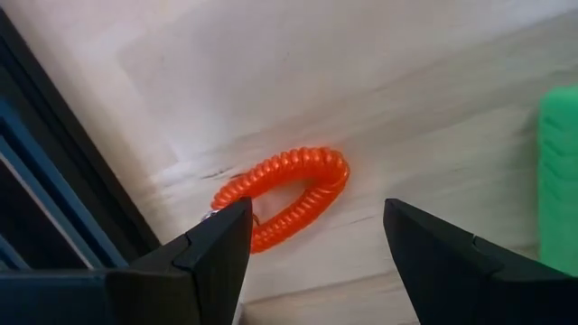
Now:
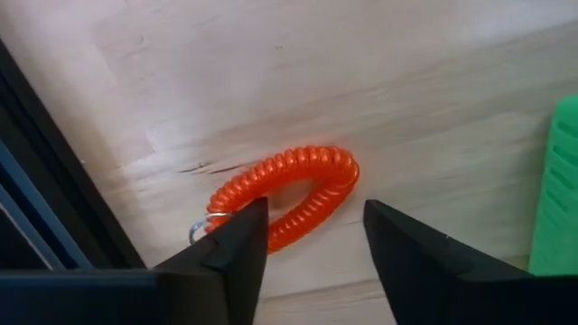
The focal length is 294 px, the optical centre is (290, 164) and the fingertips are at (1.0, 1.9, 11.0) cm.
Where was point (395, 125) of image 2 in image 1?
[393, 125]
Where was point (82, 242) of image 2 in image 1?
[119, 246]
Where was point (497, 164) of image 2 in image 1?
[491, 159]
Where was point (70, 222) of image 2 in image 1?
[109, 228]
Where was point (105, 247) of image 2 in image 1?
[139, 250]
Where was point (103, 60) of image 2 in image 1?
[129, 81]
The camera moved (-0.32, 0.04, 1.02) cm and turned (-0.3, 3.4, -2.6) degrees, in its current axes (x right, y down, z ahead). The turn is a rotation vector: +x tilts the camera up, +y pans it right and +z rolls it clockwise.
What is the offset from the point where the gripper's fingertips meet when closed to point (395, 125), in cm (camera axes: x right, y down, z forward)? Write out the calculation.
Same point in image 1: (393, 125)
Lens distortion: small
Without the rotation = (393, 125) rotated by (0.3, -3.4, 2.6) degrees = (376, 128)
Parallax in x = 376 − 395 = -19 px
Pixels from centre = 376 − 290 = 86 px
Depth = (focal length × move right − pixels from centre × move ahead) ÷ parallax = (294 × (-0.32) − 86 × 1.02) ÷ (-19) = (-94.08 − 87.72) ÷ (-19) = -181.8 ÷ (-19) = 9.6 cm
Right of the camera = (x − centre x) × depth ÷ focal length = (395 − 290) × 9.6 ÷ 294 = 3.4 cm
Down from the camera = (y − centre y) × depth ÷ focal length = (125 − 164) × 9.6 ÷ 294 = -1.3 cm
Offset = (right, down, depth) − fingertips = (3.4, -1.3, 9.6) − (1.0, 1.9, 11.0) = (2.4, -3.2, -1.4) cm
Between the fingers? no
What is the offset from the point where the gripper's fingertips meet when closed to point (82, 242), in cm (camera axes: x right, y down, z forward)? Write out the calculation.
Same point in image 1: (119, 246)
Lens distortion: small
Without the rotation = (119, 246) rotated by (0.3, -3.4, 2.6) degrees = (91, 239)
Parallax in x = 91 − 82 = 9 px, too small to triangulate
Estimated depth ≈ 11.3 cm
Right of the camera = (x − centre x) × depth ÷ focal length = (82 − 290) × 11.3 ÷ 294 = -8.0 cm
Down from the camera = (y − centre y) × depth ÷ focal length = (242 − 164) × 11.3 ÷ 294 = 3.0 cm
Offset = (right, down, depth) − fingertips = (-8.0, 3.0, 11.3) − (1.0, 1.9, 11.0) = (-9.0, 1.1, 0.3) cm
Between the fingers? no
